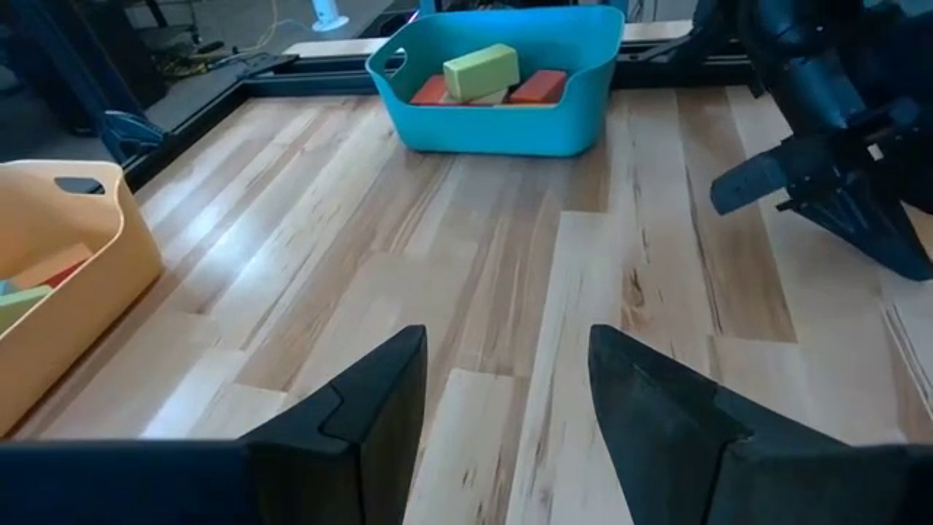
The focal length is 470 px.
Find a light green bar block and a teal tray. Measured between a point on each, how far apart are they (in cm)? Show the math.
Light green bar block: pixel (481, 73), depth ≈ 41.0 cm
Teal tray: pixel (564, 38), depth ≈ 43.2 cm
Difference across the image ≈ 8.7 cm
Depth difference = 43.2 − 41.0 = 2.2 cm
Straight-line distance = √(difference across the image² + depth difference²) = √(8.7² + 2.2²) = 9.0 cm
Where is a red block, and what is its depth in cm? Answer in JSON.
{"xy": [543, 88], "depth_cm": 41.6}
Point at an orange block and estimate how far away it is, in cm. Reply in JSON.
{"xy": [56, 267], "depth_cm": 36.6}
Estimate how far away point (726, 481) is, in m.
0.060
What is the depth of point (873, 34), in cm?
23.9
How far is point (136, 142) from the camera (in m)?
0.488
